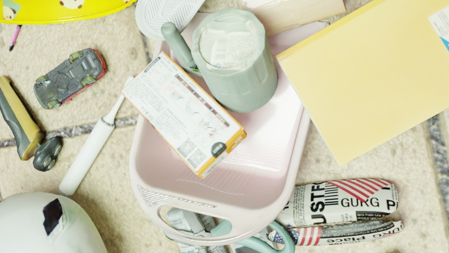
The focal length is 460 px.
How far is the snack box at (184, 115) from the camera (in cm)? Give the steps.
Endpoints: (142, 71), (225, 156)
Physical span ≈ 14.2 cm
Span in the image = √((225 − 142)² + (156 − 71)²) = 119 px
Depth = focal length × physical span ÷ span in the image = 460 × 14.2 ÷ 119 = 54.9 cm
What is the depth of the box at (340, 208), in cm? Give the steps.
Endpoints: (276, 219), (398, 205)
Physical span ≈ 15.0 cm
Span in the image = √((398 − 276)² + (219 − 205)²) = 123 px
Depth = focal length × physical span ÷ span in the image = 460 × 15.0 ÷ 123 = 56.1 cm
